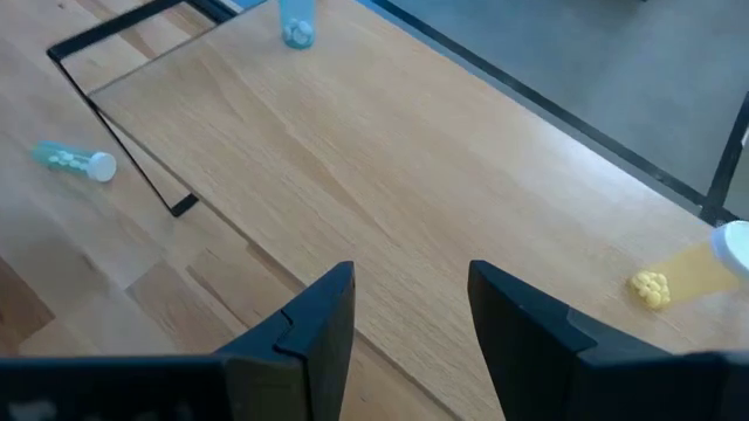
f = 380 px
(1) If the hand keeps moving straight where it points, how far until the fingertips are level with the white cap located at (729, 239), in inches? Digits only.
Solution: 2.0
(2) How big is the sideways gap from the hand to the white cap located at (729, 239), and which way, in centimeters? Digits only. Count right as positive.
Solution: 13.9
